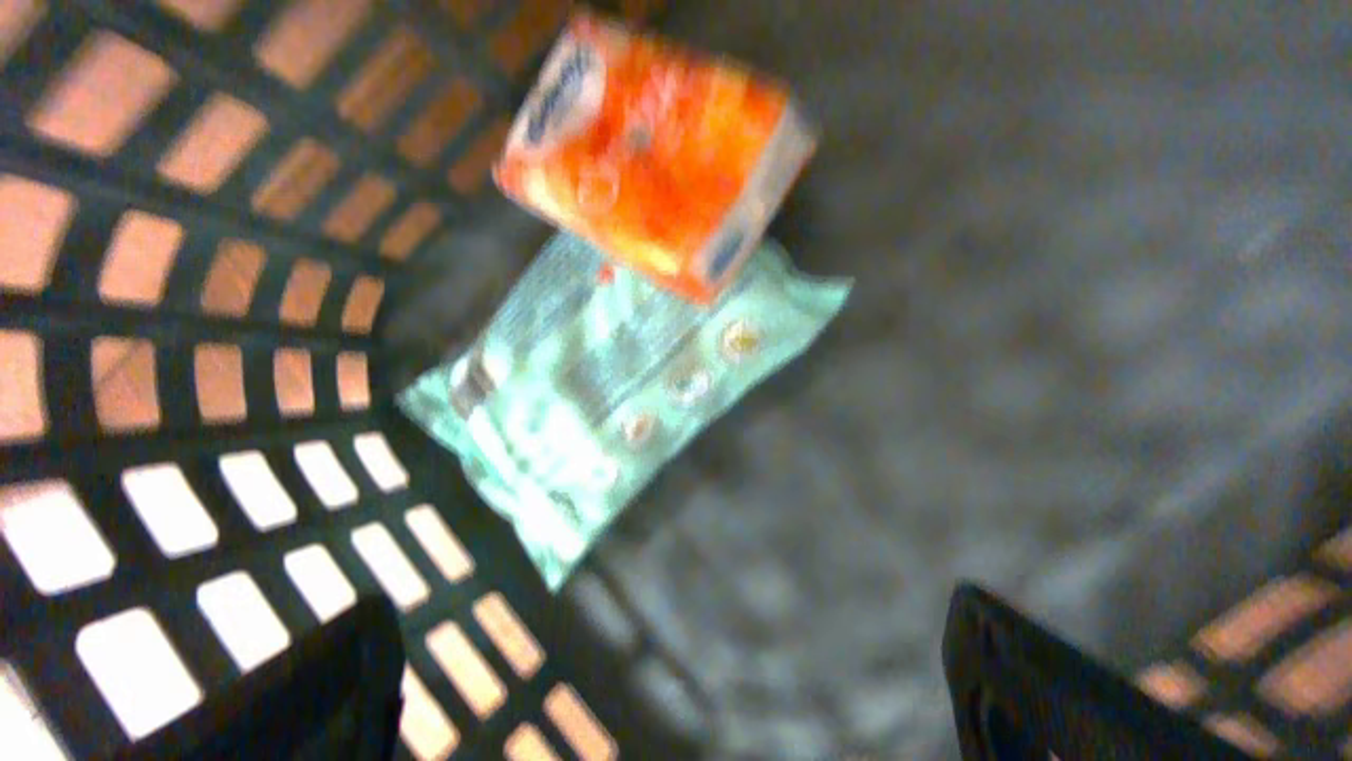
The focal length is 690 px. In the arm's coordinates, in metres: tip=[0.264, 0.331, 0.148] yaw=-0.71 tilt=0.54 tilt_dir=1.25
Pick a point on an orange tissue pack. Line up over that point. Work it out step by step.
Orange tissue pack: pixel (660, 149)
Spot straight below the gripper: (765, 498)
Gap right in the image ≈ -0.022 m
Gap up in the image ≈ 0.097 m
Image right, in the arm's axes = (cos(yaw), sin(yaw)) = (cos(-0.71), sin(-0.71)) = (0.758, -0.652)
Image up, in the arm's axes = (-sin(yaw), cos(yaw)) = (0.652, 0.758)
Move = gap right × image right + gap up × image up = -0.022 × (0.758, -0.652) + 0.097 × (0.652, 0.758) = (0.047, 0.088) m
Target = tip + move = (0.264, 0.331) + (0.047, 0.088) = (0.311, 0.419) m
Distance to move = √(0.047² + 0.088²) = 0.100 m
Lined up before moving (within 0.02 m)? 0.100 ≥ 0.02, so no
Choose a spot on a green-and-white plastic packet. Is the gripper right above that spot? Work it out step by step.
Green-and-white plastic packet: pixel (603, 370)
Spot straight below the gripper: (765, 498)
Gap right in the image ≈ -0.049 m
Gap up in the image ≈ 0.042 m
Image right, in the arm's axes = (cos(yaw), sin(yaw)) = (cos(-0.71), sin(-0.71)) = (0.758, -0.652)
Image up, in the arm's axes = (-sin(yaw), cos(yaw)) = (0.652, 0.758)
Move = gap right × image right + gap up × image up = -0.049 × (0.758, -0.652) + 0.042 × (0.652, 0.758) = (-0.010, 0.064) m
Target = tip + move = (0.264, 0.331) + (-0.010, 0.064) = (0.254, 0.395) m
Distance to move = √((-0.010)² + 0.064²) = 0.065 m
Lined up (within 0.02 m)? 0.065 ≥ 0.02, so no
